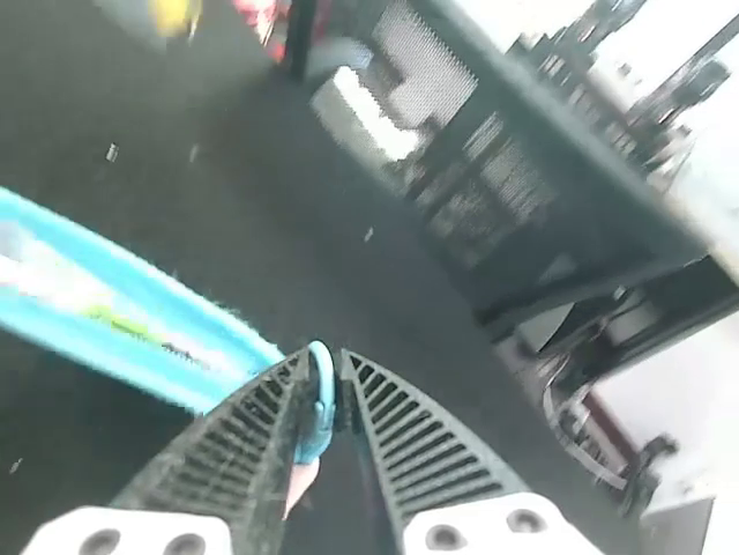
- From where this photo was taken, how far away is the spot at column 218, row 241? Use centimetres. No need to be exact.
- 41 centimetres
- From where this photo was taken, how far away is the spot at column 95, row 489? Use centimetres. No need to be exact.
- 27 centimetres
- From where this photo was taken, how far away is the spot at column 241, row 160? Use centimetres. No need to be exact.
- 47 centimetres
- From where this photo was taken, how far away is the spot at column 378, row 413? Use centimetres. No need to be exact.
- 11 centimetres
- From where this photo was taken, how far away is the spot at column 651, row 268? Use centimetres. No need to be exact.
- 47 centimetres
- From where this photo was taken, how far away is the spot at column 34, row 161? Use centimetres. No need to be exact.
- 36 centimetres
